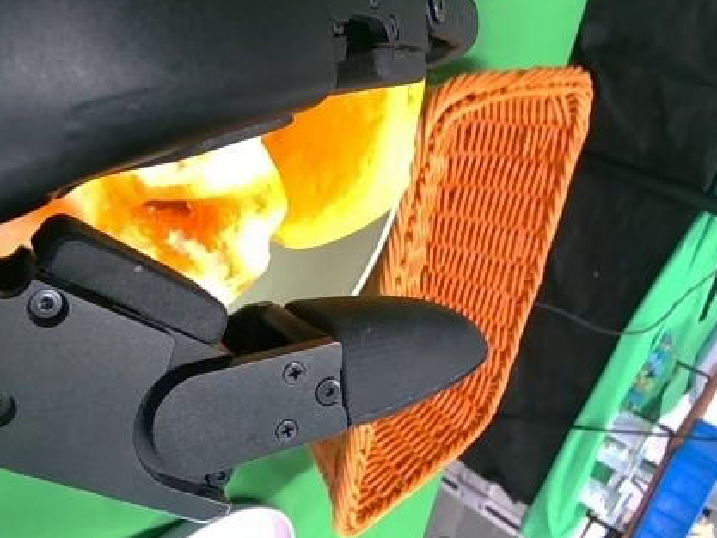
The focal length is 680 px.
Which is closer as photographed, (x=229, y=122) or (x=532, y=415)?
(x=229, y=122)

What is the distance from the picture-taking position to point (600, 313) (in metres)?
1.023

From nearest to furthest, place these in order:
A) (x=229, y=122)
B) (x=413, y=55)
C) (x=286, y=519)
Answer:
1. (x=229, y=122)
2. (x=413, y=55)
3. (x=286, y=519)

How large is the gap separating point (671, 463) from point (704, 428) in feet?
0.325

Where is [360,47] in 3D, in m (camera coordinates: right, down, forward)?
(0.000, -0.041, 0.124)

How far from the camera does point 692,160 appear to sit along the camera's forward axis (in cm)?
89.3

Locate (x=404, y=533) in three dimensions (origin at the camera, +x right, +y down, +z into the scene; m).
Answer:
(0.054, 0.307, 0.774)

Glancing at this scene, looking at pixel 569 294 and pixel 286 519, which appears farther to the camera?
pixel 569 294

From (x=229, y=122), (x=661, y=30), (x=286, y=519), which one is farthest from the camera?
(x=661, y=30)

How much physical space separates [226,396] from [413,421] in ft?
1.509

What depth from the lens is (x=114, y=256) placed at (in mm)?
88

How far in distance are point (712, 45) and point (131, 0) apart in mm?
947

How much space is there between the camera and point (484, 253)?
0.514 meters

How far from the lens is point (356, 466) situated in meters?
0.406

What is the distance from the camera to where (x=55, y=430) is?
0.084 meters

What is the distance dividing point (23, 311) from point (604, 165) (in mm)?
964

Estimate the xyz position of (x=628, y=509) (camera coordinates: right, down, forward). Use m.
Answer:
(0.487, 0.434, 1.202)

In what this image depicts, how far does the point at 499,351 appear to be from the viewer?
536 mm

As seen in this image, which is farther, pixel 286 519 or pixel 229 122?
pixel 286 519

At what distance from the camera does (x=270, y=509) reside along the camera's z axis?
471 millimetres

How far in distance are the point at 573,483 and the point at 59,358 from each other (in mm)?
1177

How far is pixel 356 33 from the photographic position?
0.406 feet

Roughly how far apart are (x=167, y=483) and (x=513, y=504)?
3.980 feet
